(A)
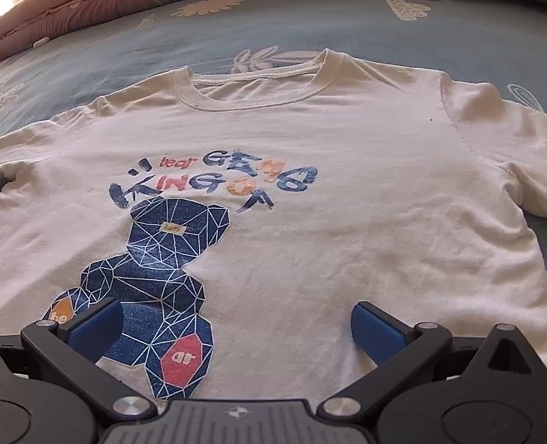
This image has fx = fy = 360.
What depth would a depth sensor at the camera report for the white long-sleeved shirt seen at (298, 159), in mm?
235 mm
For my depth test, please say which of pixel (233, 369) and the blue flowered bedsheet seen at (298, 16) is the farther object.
the blue flowered bedsheet seen at (298, 16)
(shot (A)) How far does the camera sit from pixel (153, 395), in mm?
140 mm
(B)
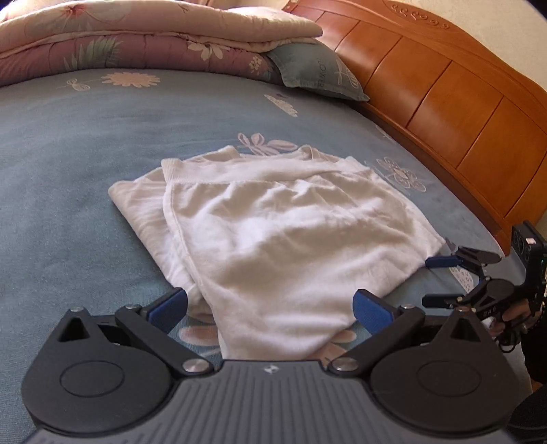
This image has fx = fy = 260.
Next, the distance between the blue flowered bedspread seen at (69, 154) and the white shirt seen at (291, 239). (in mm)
287 mm
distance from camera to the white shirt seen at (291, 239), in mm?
249 mm
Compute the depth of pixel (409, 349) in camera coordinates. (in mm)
60 mm
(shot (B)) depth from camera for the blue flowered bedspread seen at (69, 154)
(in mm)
229 mm
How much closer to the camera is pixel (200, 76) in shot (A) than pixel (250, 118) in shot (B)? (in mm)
123 mm
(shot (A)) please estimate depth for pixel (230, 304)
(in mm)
169 mm
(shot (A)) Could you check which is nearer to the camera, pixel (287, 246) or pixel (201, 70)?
pixel (287, 246)
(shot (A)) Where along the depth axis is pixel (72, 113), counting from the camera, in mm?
365 mm
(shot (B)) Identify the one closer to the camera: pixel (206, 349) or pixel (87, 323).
pixel (87, 323)
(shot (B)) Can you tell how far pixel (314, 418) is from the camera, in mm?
42 mm
